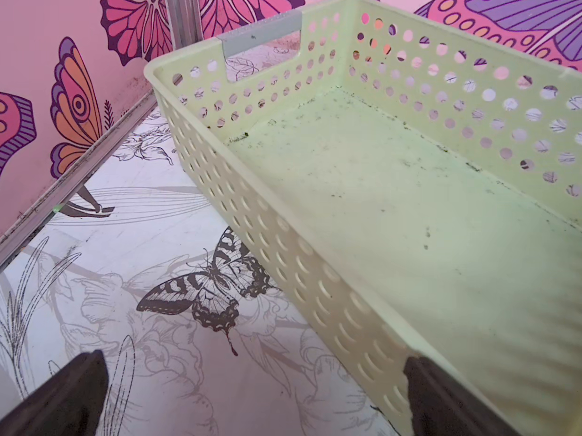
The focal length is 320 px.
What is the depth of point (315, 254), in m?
0.128
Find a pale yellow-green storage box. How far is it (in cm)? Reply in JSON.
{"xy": [476, 206], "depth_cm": 23.7}
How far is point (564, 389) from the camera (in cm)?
15.9
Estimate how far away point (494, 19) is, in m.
0.345
